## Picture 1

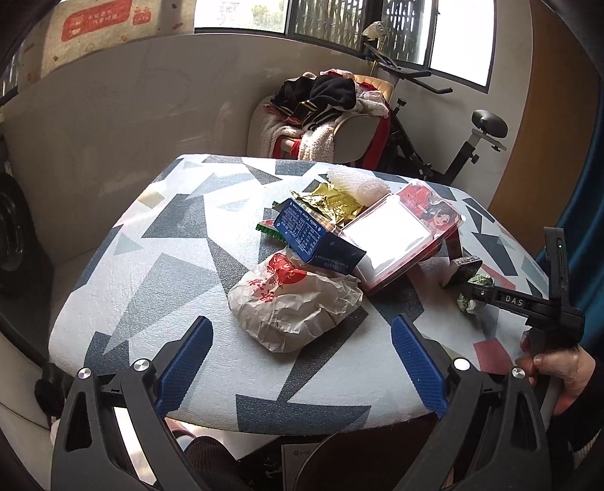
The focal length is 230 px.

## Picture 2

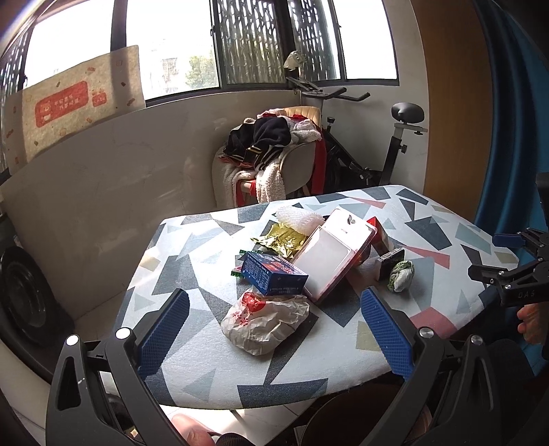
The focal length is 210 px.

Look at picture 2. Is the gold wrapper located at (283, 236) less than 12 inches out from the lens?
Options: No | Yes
No
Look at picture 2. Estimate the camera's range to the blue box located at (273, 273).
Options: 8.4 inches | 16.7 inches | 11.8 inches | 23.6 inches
11.8 inches
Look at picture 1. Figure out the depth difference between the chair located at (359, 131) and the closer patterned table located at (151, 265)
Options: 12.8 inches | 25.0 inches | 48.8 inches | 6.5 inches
25.0 inches
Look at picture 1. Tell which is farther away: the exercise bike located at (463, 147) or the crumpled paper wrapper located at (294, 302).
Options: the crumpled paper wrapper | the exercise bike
the exercise bike
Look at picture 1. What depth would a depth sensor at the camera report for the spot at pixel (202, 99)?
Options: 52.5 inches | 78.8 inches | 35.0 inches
35.0 inches
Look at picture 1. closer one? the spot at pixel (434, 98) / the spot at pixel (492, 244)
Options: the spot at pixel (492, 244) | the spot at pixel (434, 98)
the spot at pixel (492, 244)
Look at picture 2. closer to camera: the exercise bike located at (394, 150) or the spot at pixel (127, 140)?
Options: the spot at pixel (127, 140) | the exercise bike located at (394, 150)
the spot at pixel (127, 140)
